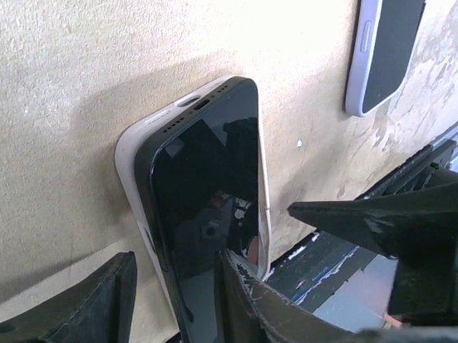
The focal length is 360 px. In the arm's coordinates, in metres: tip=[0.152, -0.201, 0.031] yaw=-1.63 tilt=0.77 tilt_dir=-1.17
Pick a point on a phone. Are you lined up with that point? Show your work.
Phone: pixel (391, 12)
Spot straight below the gripper: (168, 252)
Error right in the image ~ 0.176 m
Error up in the image ~ 0.089 m
Image right, in the arm's axes = (cos(yaw), sin(yaw)) = (cos(-1.63), sin(-1.63)) = (-0.059, -0.998)
Image up, in the arm's axes = (-sin(yaw), cos(yaw)) = (0.998, -0.059)
Move = error right * image right + error up * image up = 0.176 * (-0.059, -0.998) + 0.089 * (0.998, -0.059) = (0.078, -0.181) m
Target = tip + move = (0.152, -0.201) + (0.078, -0.181) = (0.230, -0.382) m
Length of the move = sqrt(0.078**2 + (-0.181)**2) = 0.197 m
Lined up (within 0.02 m)? 0.197 >= 0.02, so no
